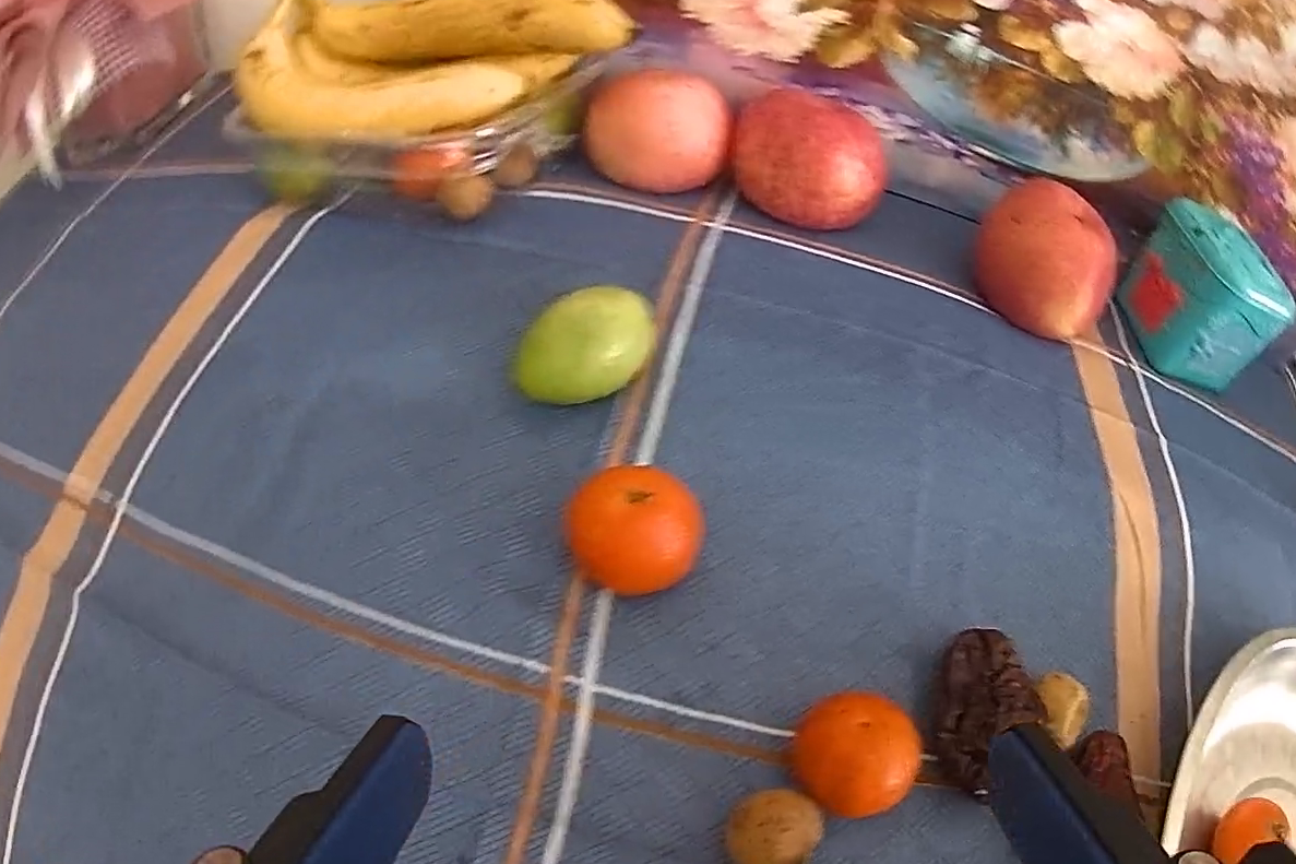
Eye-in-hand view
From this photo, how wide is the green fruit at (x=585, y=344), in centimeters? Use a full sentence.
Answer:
The true width of the green fruit at (x=585, y=344) is 5.0 cm.
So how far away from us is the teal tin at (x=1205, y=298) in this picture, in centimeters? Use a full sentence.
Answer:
Looking through the camera, the teal tin at (x=1205, y=298) is about 26.8 cm away.
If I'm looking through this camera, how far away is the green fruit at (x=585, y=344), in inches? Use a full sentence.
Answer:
The camera sees the green fruit at (x=585, y=344) at a depth of 8.8 in.
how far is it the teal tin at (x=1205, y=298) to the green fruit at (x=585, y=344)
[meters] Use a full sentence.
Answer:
The actual distance between the teal tin at (x=1205, y=298) and the green fruit at (x=585, y=344) is close to 0.316 m.
